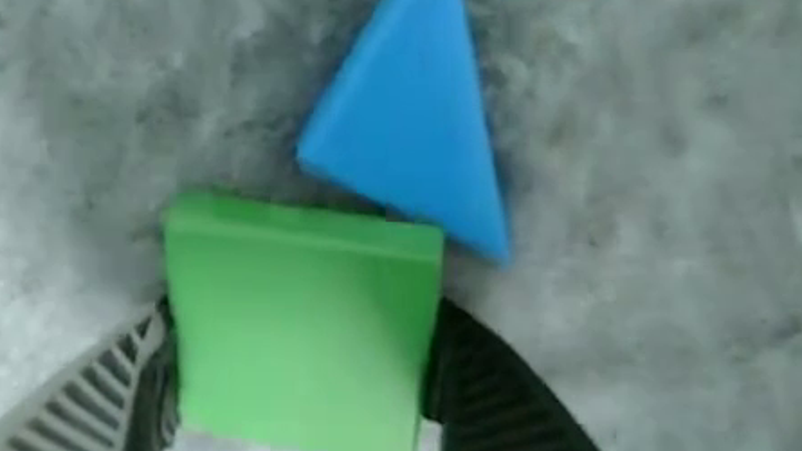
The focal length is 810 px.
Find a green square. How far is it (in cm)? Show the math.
Location: (305, 305)
Opposite edges: (173, 309), (428, 349)
Span in pixels = sqrt((428 - 173)**2 + (349 - 309)**2) = 258 px
True span ~ 3.7 cm
Distance = focal length * true span / span in pixels = 810 * 3.7 / 258 = 11.6 cm
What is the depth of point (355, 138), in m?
0.108
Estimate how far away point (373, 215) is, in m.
0.121
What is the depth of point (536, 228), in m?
0.123
